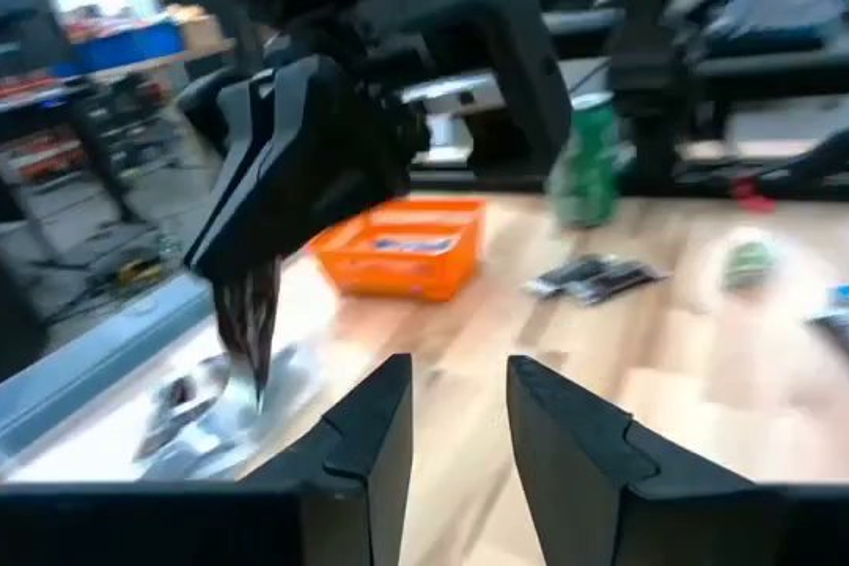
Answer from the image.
**Side offset from my fingertips to the orange basket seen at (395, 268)?**
Left by 2.9 cm

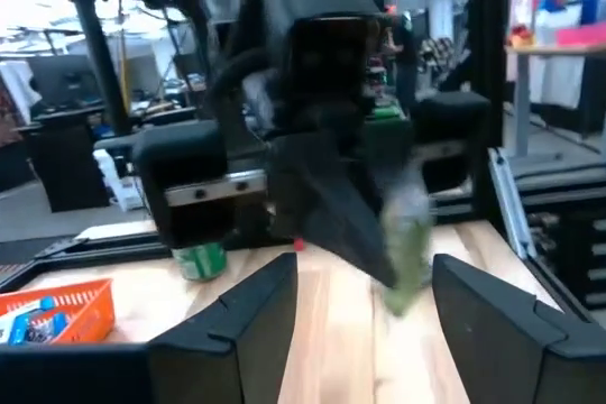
**Side offset from my fingertips to the orange basket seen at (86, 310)?**
Left by 26.7 cm

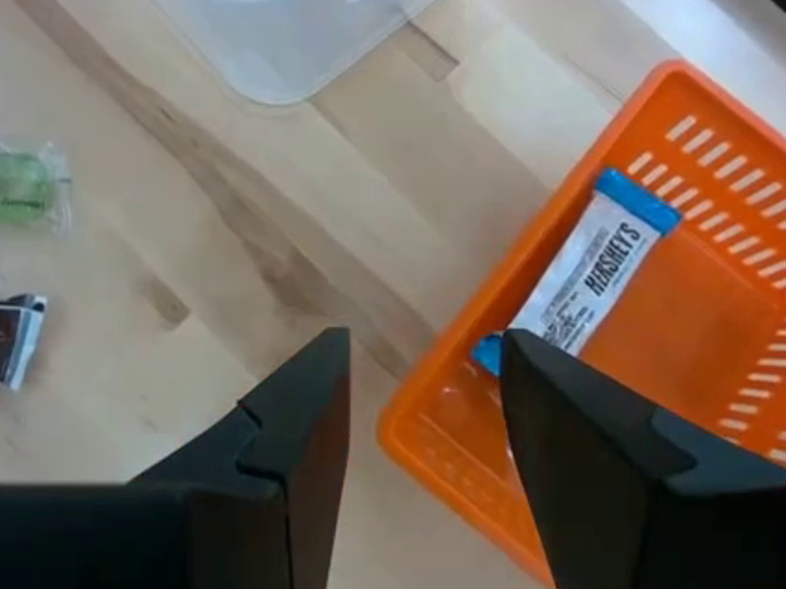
**Side offset from my fingertips to the orange basket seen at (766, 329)?**
Right by 13.3 cm

